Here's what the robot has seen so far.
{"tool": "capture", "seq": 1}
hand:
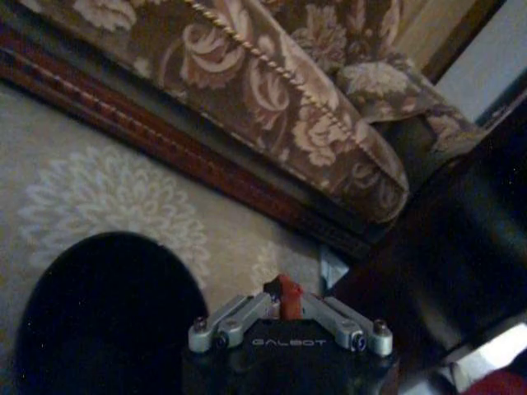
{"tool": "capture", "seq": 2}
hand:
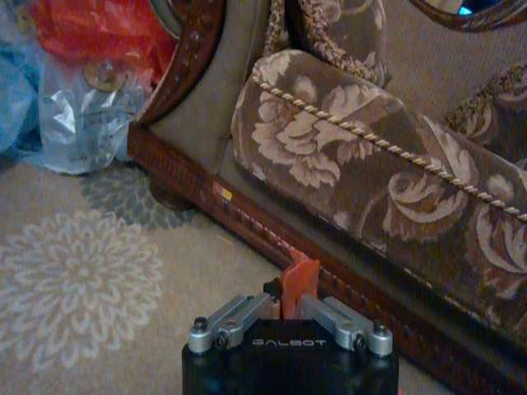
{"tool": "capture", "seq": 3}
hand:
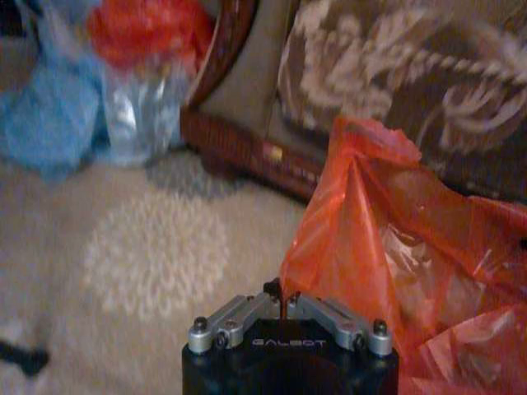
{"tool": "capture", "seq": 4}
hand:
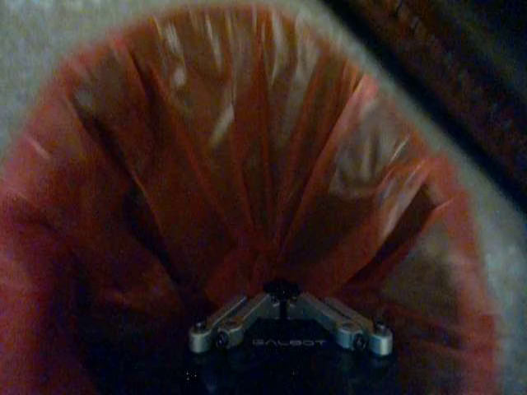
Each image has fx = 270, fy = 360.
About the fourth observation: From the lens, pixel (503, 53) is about 19 in away.
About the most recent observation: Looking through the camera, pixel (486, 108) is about 21 in away.
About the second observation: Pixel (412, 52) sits 46 in from the camera.
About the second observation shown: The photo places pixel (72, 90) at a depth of 27 in.
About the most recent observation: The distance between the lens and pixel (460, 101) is 21 in.
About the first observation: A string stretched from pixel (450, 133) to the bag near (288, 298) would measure 46 in.
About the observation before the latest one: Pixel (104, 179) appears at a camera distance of 30 in.
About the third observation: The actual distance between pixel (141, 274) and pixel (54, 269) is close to 7 in.
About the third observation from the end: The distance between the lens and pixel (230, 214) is 29 in.
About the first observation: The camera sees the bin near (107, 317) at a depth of 18 in.
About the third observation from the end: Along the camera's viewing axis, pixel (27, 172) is 27 in out.
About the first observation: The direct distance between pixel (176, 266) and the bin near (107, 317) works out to 6 in.
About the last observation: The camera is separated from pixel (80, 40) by 15 in.
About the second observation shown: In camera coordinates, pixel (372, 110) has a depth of 21 in.
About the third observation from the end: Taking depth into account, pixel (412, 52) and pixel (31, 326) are 56 in apart.
